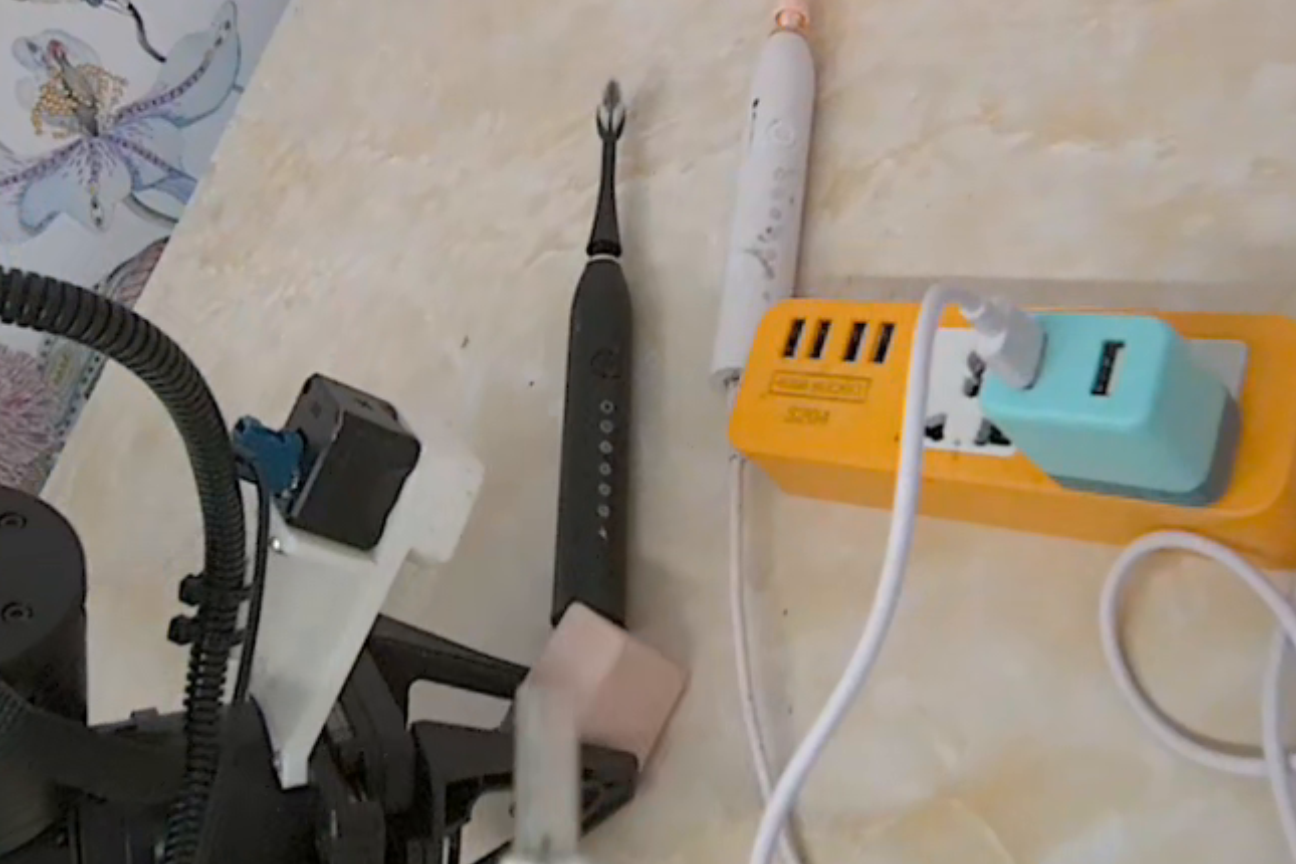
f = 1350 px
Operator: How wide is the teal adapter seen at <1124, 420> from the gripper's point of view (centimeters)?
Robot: 5.4 centimeters.
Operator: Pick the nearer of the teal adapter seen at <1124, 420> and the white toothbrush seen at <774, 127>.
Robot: The teal adapter.
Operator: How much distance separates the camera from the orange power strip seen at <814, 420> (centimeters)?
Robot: 39.2 centimeters.
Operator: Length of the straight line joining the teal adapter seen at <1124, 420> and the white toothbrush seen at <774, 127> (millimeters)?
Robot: 209 millimeters.
